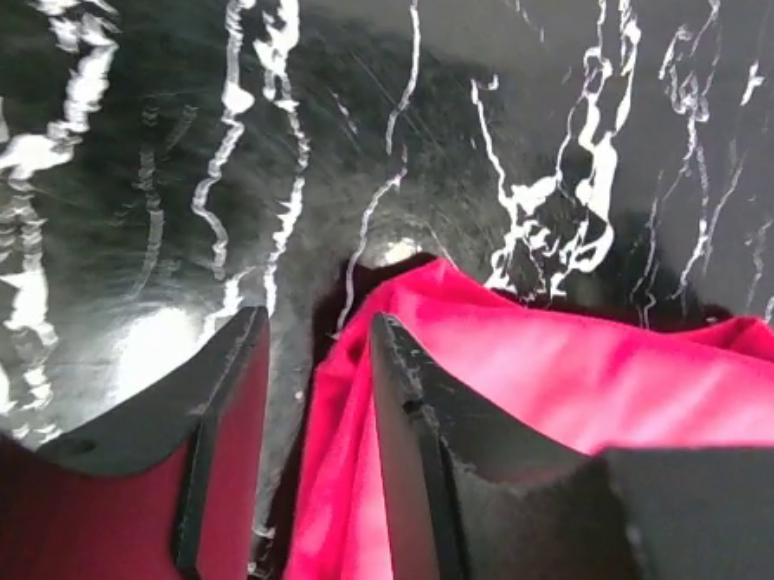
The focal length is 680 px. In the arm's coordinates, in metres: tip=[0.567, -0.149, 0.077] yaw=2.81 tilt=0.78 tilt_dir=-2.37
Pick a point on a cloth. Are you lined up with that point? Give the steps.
Cloth: at (596, 385)
Going straight down, the gripper lands at: (239, 273)
Error right in the picture ≈ 0.116 m
Error up in the picture ≈ -0.041 m
Picture right, in the arm's axes = (cos(yaw), sin(yaw)) = (cos(2.81), sin(2.81)) = (-0.946, 0.326)
Picture up, in the arm's axes = (-sin(yaw), cos(yaw)) = (-0.326, -0.946)
Move = error right × picture right + error up × picture up = 0.116 × (-0.946, 0.326) + (-0.041) × (-0.326, -0.946) = (-0.096, 0.077) m
Target = tip + move = (0.567, -0.149) + (-0.096, 0.077) = (0.471, -0.072) m
Distance to move = √((-0.096)² + 0.077²) = 0.123 m
Lined up (within 0.02 m)? 0.123 ≥ 0.02, so no
